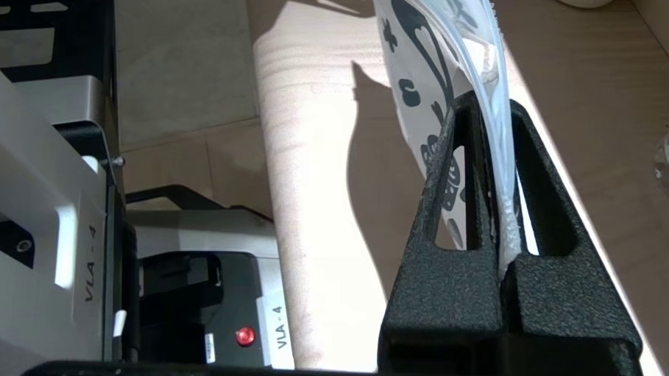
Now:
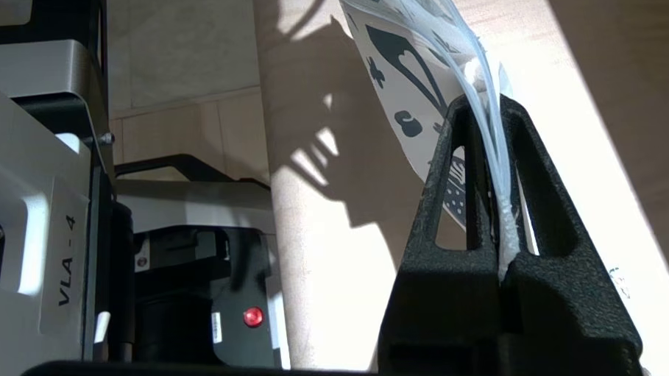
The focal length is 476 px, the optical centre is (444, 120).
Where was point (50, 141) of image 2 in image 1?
[77, 161]
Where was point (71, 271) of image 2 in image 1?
[93, 273]
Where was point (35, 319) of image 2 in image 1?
[68, 309]
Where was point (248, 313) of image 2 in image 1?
[240, 333]
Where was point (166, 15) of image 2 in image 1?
[155, 56]
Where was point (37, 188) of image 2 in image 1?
[69, 199]
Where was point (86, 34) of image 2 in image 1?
[101, 71]
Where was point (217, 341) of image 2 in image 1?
[210, 361]
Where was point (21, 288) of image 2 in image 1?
[57, 281]
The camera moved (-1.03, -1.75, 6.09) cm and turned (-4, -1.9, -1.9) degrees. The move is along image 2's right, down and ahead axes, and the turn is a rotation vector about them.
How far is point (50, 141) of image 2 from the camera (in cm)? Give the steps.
Same point in image 1: (77, 161)
Lens distortion: small
With the camera's turn undone = (77, 161) rotated by (4, 1.9, 1.9) degrees = (102, 115)
Disparity in x = 102 − 50 = 52 px
Pixels from centre = 102 − 444 = -342 px
Depth = (focal length × move right − pixels from centre × move ahead) / disparity = (476 × (-1.03) − (-342) × 6.09) / 52 = (-490.28 − (-2082.78)) / 52 = 1592.5 / 52 = 30.6 cm
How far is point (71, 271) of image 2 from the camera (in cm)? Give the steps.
Same point in image 1: (93, 273)
Lens distortion: small
With the camera's turn undone = (93, 273) rotated by (4, 1.9, 1.9) degrees = (119, 223)
Disparity in x = 119 − 71 = 48 px
Pixels from centre = 119 − 444 = -325 px
Depth = (focal length × move right − pixels from centre × move ahead) / disparity = (476 × (-1.03) − (-325) × 6.09) / 48 = (-490.28 − (-1979.25)) / 48 = 1488.97 / 48 = 31.0 cm
